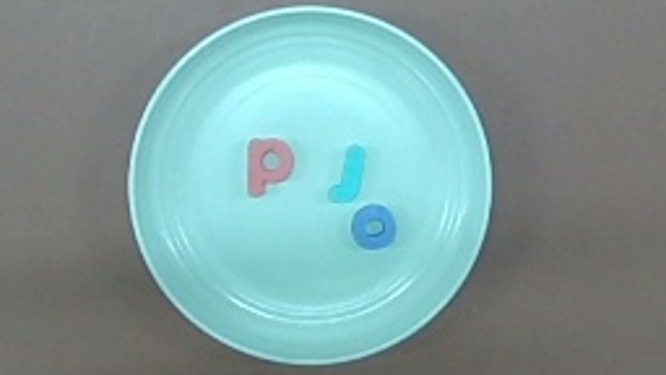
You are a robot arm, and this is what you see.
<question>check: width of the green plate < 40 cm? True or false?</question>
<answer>True.</answer>
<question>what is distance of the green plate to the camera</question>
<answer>56.7 cm.</answer>
